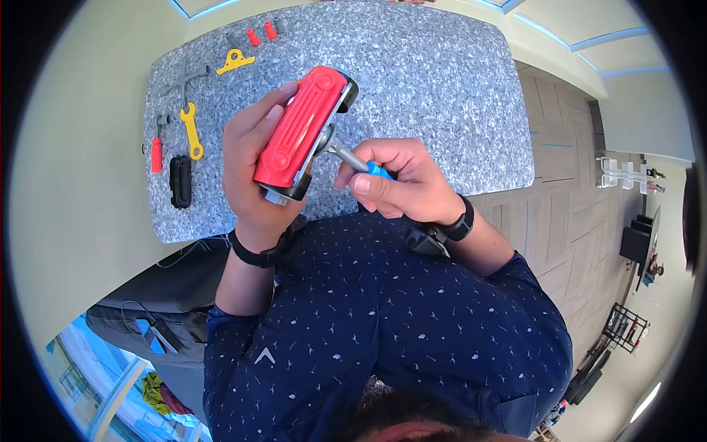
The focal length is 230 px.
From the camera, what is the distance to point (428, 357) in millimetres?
169

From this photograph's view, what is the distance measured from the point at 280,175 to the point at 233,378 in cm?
22.4

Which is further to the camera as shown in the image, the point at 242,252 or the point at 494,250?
the point at 494,250

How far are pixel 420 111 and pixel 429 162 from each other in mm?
269

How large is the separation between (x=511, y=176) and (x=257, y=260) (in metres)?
0.578

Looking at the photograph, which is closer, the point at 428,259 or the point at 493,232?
the point at 428,259

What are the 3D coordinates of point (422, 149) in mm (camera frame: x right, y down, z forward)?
(65, -69, 210)

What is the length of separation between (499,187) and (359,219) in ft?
1.189

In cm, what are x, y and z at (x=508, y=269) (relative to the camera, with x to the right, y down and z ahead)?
(24.6, 8.2, 29.9)

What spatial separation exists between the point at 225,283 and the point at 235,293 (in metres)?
0.026

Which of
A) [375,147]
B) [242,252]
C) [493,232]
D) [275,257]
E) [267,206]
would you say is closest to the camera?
[267,206]

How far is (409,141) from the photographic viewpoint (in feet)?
0.683

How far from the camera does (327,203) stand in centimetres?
42.9

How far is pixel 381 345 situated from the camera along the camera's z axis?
0.184 meters

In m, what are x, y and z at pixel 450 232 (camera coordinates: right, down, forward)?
(0.118, 0.018, 0.266)

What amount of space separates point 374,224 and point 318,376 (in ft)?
0.826

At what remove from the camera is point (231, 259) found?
29.2cm

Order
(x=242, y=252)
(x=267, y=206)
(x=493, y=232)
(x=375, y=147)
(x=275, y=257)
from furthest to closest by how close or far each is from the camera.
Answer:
(x=493, y=232) → (x=275, y=257) → (x=242, y=252) → (x=375, y=147) → (x=267, y=206)

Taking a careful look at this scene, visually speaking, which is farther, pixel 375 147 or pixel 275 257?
pixel 275 257

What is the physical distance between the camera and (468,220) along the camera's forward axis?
0.856 ft

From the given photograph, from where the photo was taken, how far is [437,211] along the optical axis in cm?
22.9

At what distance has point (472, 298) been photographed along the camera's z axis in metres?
0.210

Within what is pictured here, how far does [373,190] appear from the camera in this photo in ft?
0.672
